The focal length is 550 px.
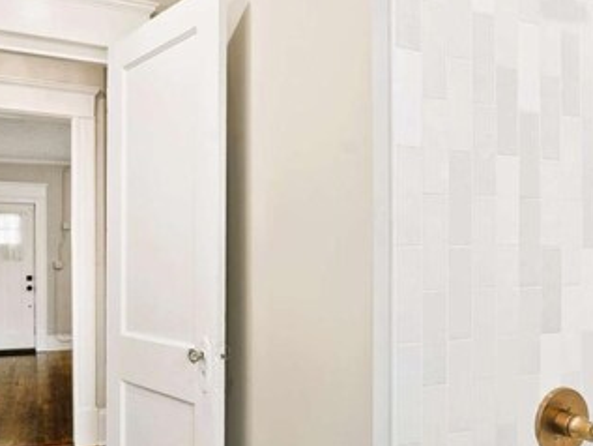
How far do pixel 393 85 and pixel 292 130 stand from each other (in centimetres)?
47

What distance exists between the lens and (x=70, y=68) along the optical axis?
11.0ft

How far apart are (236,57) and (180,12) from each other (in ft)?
0.78

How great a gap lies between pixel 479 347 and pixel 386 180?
393 millimetres

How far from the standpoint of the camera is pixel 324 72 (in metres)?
1.37

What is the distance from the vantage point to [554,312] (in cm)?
122

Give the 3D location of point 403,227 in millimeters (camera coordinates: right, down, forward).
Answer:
(203, 14, 1070)

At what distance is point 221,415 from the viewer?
1.66 metres

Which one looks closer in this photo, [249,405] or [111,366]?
[249,405]

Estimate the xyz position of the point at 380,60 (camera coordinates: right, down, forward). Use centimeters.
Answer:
(16, -31, 113)

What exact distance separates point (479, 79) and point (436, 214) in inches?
11.6

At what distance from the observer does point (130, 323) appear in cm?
209

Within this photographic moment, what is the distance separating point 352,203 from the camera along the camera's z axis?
121 centimetres

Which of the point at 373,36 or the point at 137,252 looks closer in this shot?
the point at 373,36

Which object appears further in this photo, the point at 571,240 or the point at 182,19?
the point at 182,19

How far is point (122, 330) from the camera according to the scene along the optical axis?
6.93 ft

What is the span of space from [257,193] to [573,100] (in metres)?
0.89

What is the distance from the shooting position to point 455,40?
115cm

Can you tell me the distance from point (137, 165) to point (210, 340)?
0.80m

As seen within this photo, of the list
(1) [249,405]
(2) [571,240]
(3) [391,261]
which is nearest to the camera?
(3) [391,261]

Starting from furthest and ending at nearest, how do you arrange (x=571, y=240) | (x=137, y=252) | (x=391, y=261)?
1. (x=137, y=252)
2. (x=571, y=240)
3. (x=391, y=261)

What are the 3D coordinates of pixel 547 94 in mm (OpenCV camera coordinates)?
(537, -268, 1251)

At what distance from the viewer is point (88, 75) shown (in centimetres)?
341
